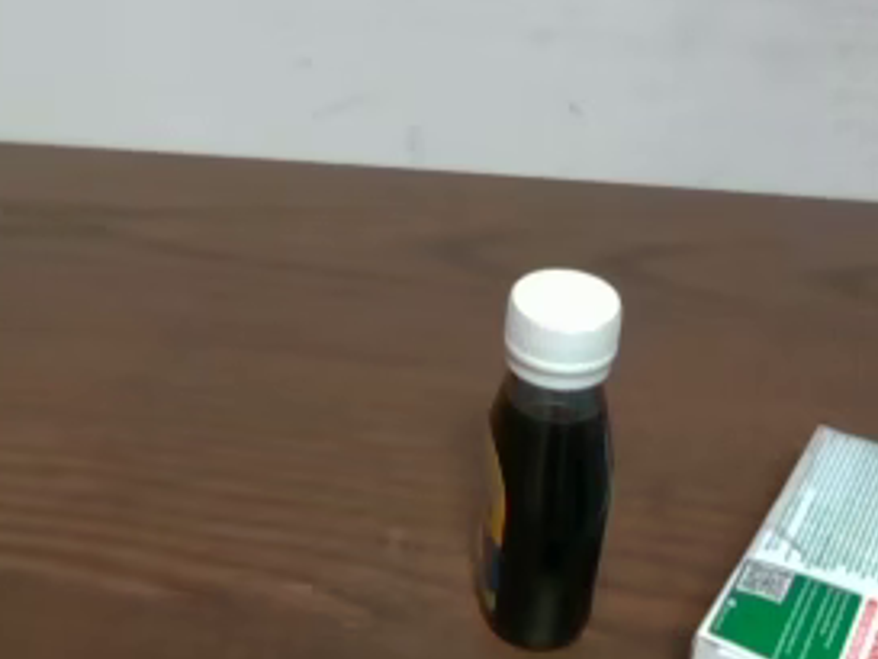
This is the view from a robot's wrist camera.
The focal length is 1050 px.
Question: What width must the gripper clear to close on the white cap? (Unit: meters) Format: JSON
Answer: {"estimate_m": 0.029}

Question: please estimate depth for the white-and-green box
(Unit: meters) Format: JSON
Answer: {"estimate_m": 0.284}

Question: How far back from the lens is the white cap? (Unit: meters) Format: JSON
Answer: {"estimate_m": 0.269}

